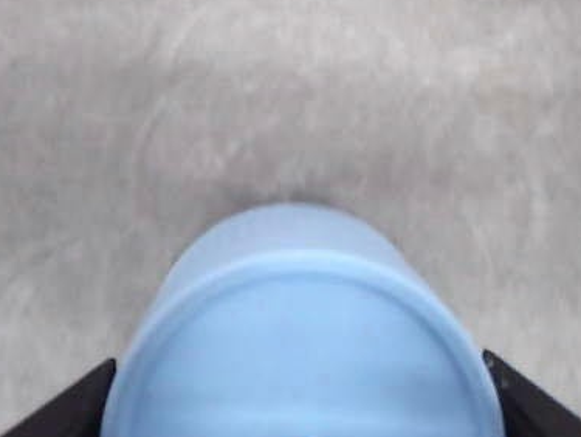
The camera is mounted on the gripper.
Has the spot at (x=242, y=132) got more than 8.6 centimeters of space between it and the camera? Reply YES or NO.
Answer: YES
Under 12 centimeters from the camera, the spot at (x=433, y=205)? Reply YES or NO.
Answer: NO
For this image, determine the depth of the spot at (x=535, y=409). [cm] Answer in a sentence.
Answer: From where the picture was taken, the spot at (x=535, y=409) is about 10 centimeters away.
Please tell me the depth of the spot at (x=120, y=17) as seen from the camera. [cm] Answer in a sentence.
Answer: Relative to the camera, the spot at (x=120, y=17) sits at a depth of 22 centimeters.
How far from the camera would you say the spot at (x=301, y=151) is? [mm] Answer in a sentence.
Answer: Measured from the camera, the spot at (x=301, y=151) is 216 millimeters away.
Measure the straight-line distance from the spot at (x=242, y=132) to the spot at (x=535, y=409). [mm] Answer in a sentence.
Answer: The Euclidean distance from the spot at (x=242, y=132) to the spot at (x=535, y=409) measures 134 millimeters.
